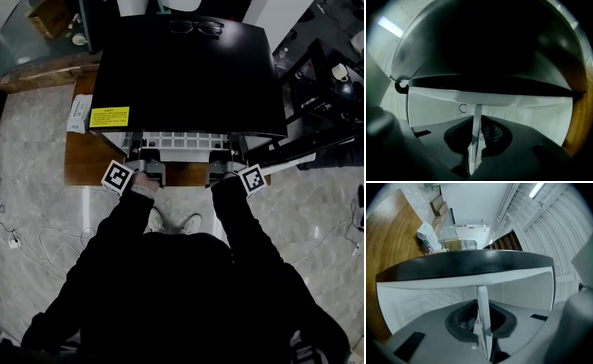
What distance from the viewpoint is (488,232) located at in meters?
3.260

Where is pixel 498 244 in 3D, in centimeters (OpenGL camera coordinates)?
(87.9, 131.5, -233.6)

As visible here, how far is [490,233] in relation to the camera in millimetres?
3337

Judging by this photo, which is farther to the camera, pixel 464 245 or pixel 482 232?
pixel 482 232

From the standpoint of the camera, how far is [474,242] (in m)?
2.075

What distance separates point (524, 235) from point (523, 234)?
0.193 ft

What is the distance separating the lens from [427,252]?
294mm

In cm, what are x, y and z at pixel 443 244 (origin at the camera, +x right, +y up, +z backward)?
(-104.9, 84.0, -135.2)

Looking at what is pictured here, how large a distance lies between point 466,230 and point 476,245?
1725mm

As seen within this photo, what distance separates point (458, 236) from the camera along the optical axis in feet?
10.318

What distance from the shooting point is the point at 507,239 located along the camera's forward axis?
1.992 metres

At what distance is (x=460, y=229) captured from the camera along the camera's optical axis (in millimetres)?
2654

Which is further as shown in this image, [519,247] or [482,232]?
[482,232]

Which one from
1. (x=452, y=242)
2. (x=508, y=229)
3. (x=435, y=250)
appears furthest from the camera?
(x=508, y=229)

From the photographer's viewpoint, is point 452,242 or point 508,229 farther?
point 508,229

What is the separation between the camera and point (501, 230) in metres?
2.295

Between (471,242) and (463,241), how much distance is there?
30.9cm

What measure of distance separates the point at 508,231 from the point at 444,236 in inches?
95.09

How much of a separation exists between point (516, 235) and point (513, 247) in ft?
1.540

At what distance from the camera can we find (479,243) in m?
4.198

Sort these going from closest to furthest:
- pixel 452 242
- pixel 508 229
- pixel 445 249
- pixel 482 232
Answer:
pixel 445 249
pixel 452 242
pixel 508 229
pixel 482 232

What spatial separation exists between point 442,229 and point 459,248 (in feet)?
2.625

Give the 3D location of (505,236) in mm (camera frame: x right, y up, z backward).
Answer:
(1100, 1561, -2009)
